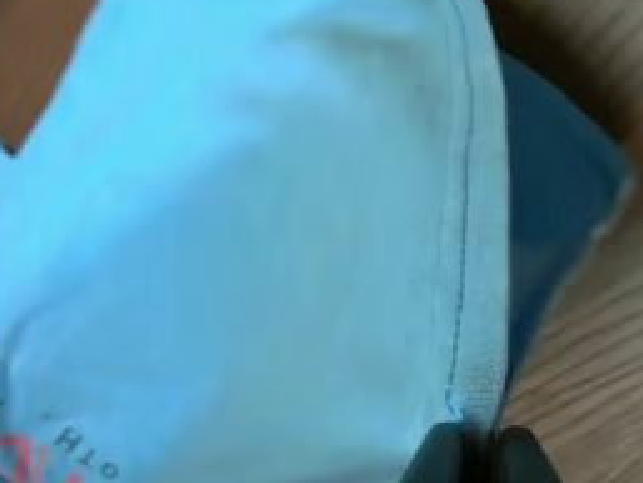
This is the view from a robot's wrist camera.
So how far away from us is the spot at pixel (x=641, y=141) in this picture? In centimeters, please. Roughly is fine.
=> I'd say 33 cm.
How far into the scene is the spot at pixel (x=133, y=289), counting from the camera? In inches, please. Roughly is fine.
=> Around 19 in.
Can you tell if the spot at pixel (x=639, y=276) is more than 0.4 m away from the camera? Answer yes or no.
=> No
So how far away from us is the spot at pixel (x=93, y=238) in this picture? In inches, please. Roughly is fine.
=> I'd estimate 20 in.
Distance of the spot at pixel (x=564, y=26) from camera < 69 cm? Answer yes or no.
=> Yes
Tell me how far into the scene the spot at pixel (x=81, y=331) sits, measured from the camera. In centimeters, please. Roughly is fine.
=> 52 cm.
